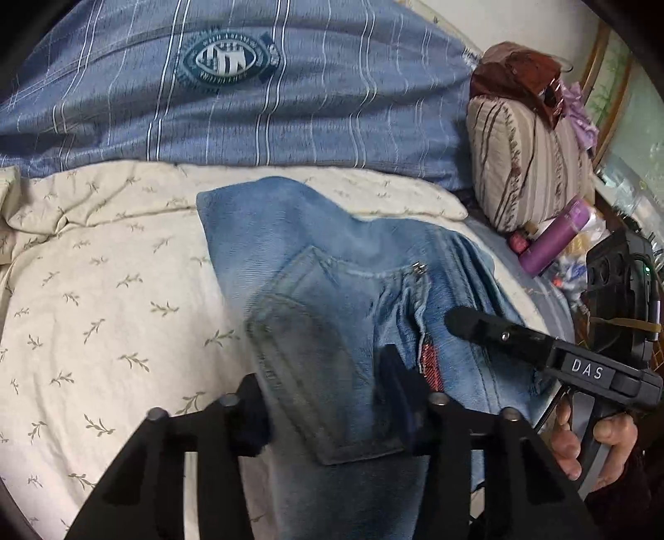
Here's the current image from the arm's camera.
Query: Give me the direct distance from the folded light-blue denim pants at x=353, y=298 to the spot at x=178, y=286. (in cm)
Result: 14.0
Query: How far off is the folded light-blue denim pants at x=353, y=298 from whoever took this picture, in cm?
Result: 14.4
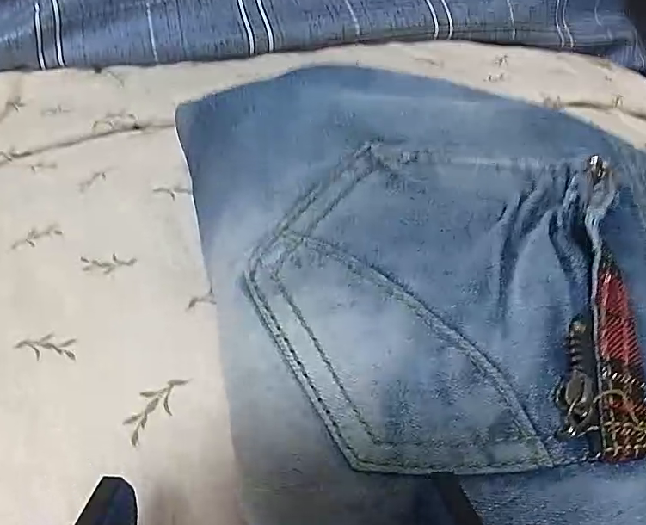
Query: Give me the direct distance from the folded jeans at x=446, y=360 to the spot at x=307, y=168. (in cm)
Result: 7.6
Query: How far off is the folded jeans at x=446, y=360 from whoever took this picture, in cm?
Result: 12.4
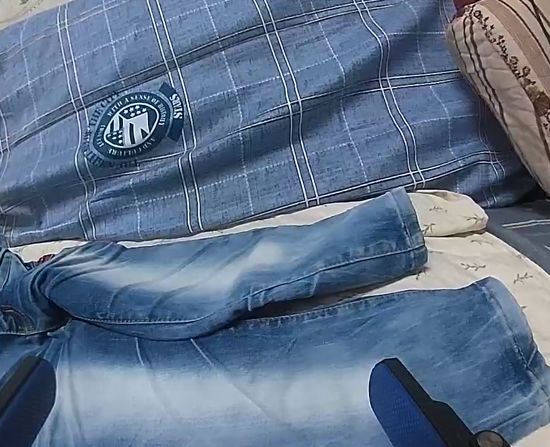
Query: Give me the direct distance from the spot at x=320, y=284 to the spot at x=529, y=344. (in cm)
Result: 17.6
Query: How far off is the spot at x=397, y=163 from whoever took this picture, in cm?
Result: 50.8
